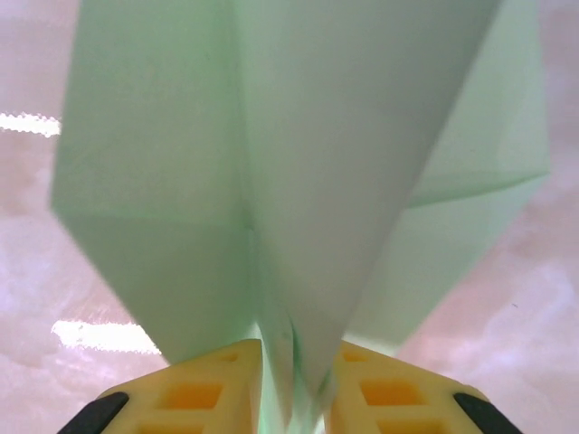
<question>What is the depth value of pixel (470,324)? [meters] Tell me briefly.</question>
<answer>Maybe 0.108 meters.</answer>
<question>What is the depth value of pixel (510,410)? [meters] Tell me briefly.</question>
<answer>Maybe 0.123 meters.</answer>
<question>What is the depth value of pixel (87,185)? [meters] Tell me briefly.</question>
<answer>Maybe 0.086 meters.</answer>
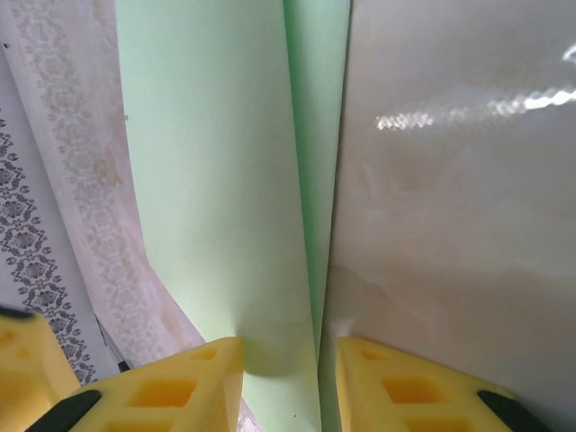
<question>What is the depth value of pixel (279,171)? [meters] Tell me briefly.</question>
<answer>Maybe 0.087 meters.</answer>
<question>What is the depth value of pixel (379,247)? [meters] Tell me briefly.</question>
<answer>Maybe 0.076 meters.</answer>
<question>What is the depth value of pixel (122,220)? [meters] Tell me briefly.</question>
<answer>Maybe 0.259 meters.</answer>
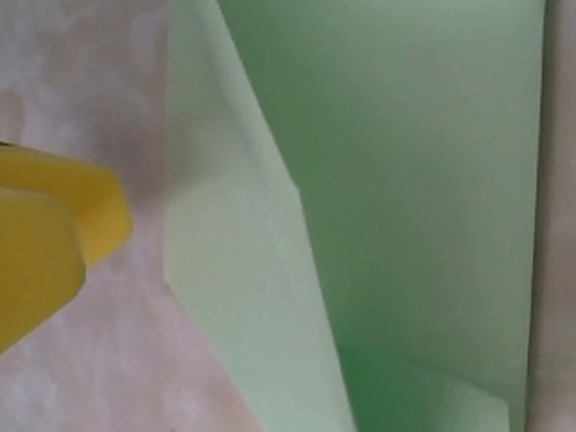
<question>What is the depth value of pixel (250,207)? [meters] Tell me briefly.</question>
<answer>Maybe 0.157 meters.</answer>
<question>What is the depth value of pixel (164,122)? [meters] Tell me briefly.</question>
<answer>Maybe 0.179 meters.</answer>
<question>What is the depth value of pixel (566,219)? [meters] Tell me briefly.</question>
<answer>Maybe 0.101 meters.</answer>
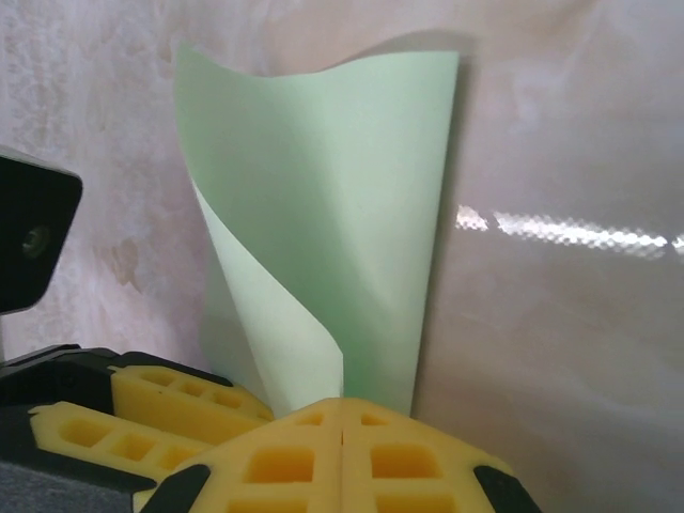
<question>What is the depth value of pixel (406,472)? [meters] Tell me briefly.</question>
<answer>Maybe 0.072 meters.</answer>
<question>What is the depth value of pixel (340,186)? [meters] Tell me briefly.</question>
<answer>Maybe 0.101 meters.</answer>
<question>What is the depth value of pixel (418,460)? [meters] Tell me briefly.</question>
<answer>Maybe 0.070 meters.</answer>
